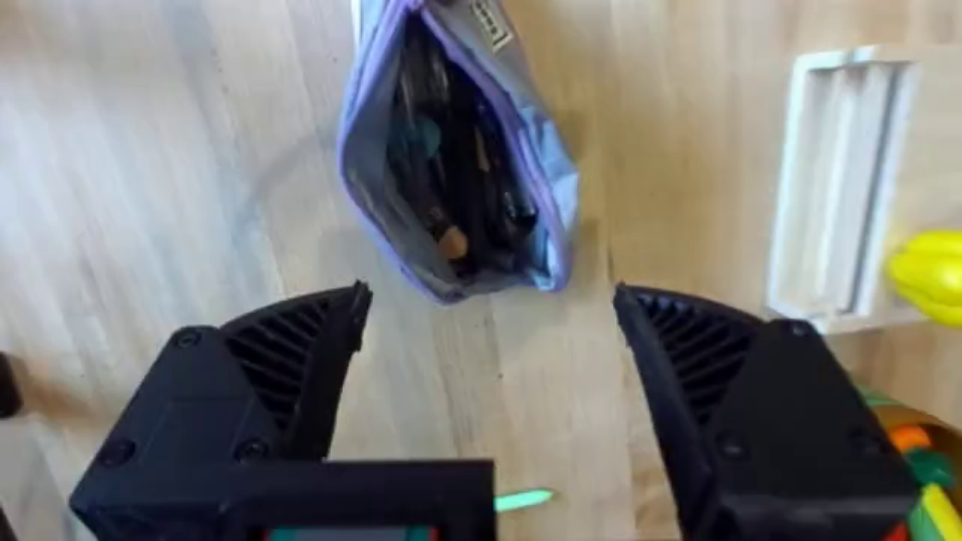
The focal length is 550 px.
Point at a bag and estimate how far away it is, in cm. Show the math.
Pixel: (535, 166)
Endpoints: (338, 151), (565, 151)
Size in pixels = 565 - 338 = 227 px
Real size: about 11.2 cm
Depth = focal length * real size / size in pixels = 550 * 11.2 / 227 = 27.1 cm
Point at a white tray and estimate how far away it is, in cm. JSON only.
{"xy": [842, 179], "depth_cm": 39.0}
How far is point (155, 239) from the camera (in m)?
0.352
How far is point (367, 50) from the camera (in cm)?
25.6
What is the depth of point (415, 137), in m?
0.333
